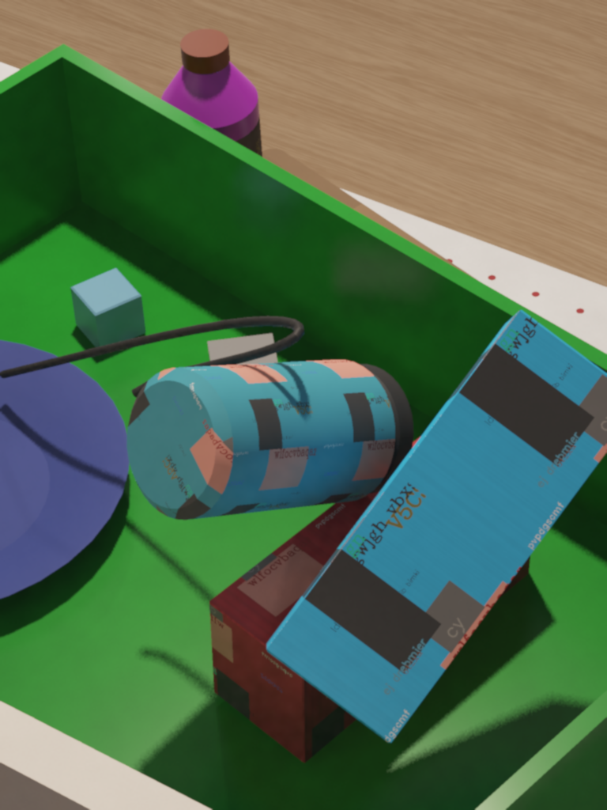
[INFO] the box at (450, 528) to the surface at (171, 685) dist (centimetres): 23
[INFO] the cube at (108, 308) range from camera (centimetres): 149
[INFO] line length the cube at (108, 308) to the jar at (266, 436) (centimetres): 33
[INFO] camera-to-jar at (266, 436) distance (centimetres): 119
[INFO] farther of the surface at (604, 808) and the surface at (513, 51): surface at (513, 51)
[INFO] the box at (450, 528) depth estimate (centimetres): 116
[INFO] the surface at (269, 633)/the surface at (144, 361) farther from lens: surface at (144, 361)
